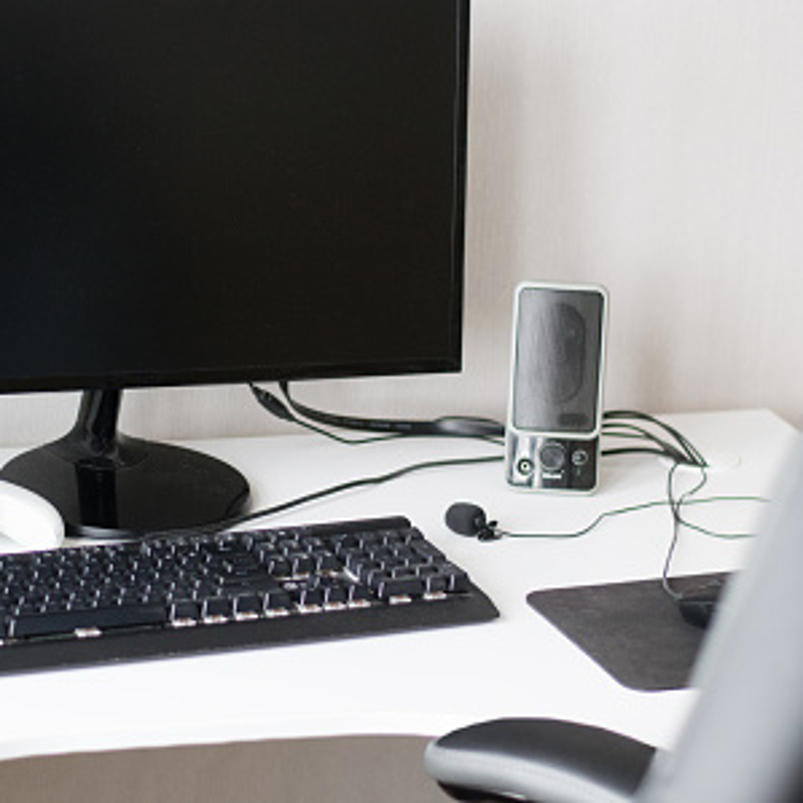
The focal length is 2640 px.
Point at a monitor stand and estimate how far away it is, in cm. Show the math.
Position in the image: (127, 479)
Endpoints: (4, 465), (245, 500)
Size in pixels = sqrt((245 - 4)^2 + (500 - 465)^2) = 244 px
Physical size: about 19.3 cm
Distance = focal length * physical size / size in pixels = 2640 * 19.3 / 244 = 208.8 cm
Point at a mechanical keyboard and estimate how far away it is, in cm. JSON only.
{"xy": [162, 597], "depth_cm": 183.0}
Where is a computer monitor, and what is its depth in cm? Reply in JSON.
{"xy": [122, 202], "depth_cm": 201.9}
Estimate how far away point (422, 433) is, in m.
2.24
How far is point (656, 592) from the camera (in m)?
1.91
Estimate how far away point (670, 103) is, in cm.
230.1
